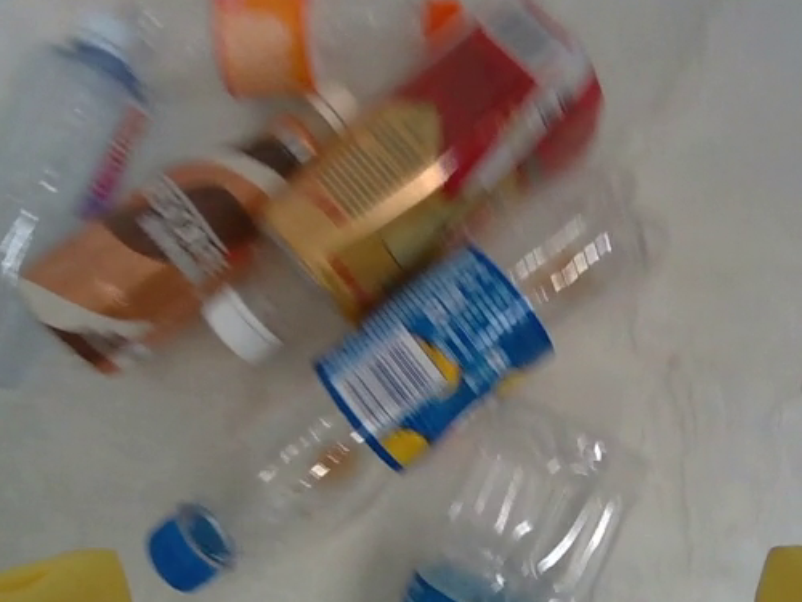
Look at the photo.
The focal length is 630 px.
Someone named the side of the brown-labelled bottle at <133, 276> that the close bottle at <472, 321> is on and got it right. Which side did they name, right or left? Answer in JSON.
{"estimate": "right"}
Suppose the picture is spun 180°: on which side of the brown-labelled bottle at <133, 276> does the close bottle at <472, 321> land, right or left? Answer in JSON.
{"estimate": "left"}
